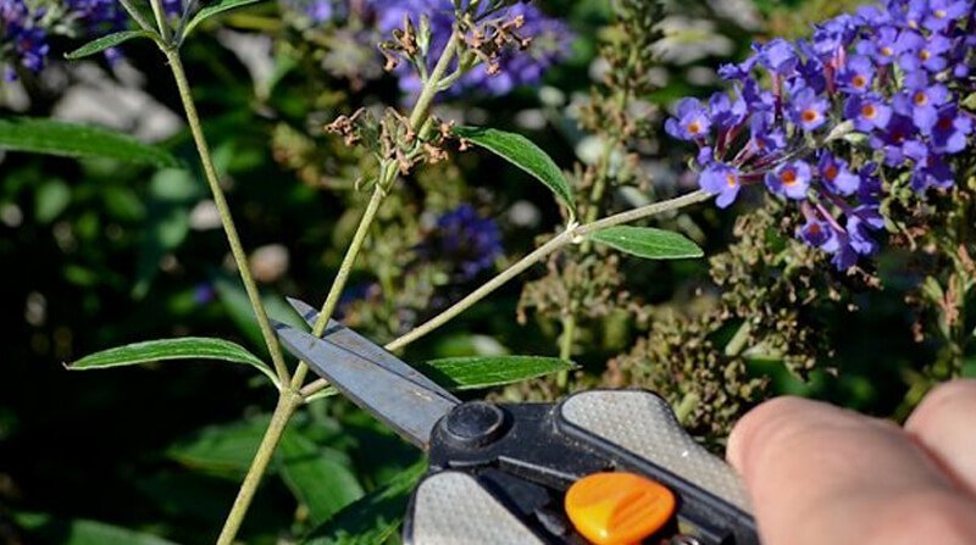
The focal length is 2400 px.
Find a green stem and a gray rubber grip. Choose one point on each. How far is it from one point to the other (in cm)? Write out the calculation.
Green stem: pixel (227, 216), depth: about 64.8 cm
Gray rubber grip: pixel (654, 439), depth: about 59.4 cm
Gap in the image plane: about 12.5 cm
Depth gap = 64.8 - 59.4 = 5.4 cm
Total distance = sqrt(gap in the image plane^2 + depth gap^2) = sqrt(12.5^2 + 5.4^2) = 13.6 cm
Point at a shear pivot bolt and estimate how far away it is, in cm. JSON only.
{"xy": [475, 423], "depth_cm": 60.5}
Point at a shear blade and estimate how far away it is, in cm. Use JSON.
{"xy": [372, 379], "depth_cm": 63.4}
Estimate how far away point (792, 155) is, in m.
0.635
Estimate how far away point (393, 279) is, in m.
0.844
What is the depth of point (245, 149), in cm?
95.1
